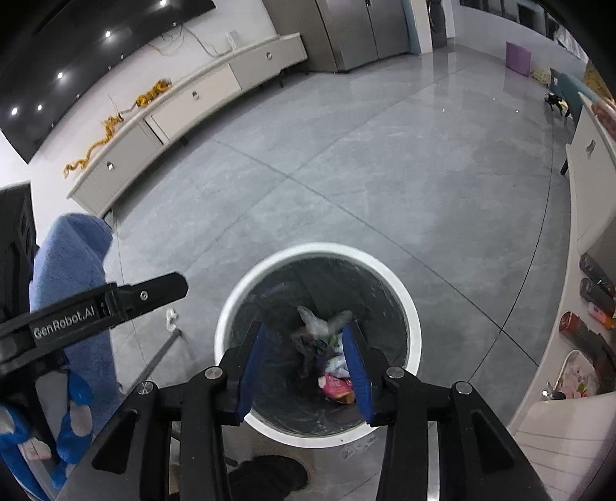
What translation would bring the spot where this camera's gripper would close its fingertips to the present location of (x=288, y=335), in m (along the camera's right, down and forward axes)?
(-0.029, 0.082, 0.278)

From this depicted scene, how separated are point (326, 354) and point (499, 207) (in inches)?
25.69

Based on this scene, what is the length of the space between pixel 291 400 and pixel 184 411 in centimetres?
31.0

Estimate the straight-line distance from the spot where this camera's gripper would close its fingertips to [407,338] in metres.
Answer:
0.156

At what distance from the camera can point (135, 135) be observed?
36.09 inches

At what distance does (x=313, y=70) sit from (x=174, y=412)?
197.5cm

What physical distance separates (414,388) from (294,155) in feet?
2.977

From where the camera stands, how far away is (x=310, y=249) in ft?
1.012

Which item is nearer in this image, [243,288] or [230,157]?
[243,288]

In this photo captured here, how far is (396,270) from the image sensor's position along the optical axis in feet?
1.744

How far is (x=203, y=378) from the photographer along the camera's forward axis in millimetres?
77

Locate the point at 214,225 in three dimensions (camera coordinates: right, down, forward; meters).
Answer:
(-0.316, -0.151, 0.783)

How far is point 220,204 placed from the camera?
828mm

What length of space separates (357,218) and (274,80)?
1466 millimetres

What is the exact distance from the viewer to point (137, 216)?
103.4 centimetres

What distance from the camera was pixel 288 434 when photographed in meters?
0.207

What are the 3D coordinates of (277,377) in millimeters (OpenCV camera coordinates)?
(-44, 174, 350)

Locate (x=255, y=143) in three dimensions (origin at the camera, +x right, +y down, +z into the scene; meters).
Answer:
(-0.224, -0.574, 0.973)

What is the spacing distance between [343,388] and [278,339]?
0.137 metres

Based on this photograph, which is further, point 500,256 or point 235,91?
point 235,91

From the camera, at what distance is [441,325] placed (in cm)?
44.4

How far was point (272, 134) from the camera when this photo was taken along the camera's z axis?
975 mm

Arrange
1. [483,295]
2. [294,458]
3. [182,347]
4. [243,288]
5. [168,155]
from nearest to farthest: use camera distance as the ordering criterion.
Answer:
[243,288] < [294,458] < [483,295] < [182,347] < [168,155]

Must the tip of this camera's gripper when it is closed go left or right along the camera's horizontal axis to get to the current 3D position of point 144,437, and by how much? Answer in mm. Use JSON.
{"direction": "left", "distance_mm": 50}

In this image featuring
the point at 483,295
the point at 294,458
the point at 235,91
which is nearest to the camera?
the point at 294,458

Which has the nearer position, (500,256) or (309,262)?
(309,262)

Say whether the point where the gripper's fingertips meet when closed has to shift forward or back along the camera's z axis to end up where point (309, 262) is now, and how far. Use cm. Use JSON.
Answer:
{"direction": "forward", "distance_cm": 19.0}
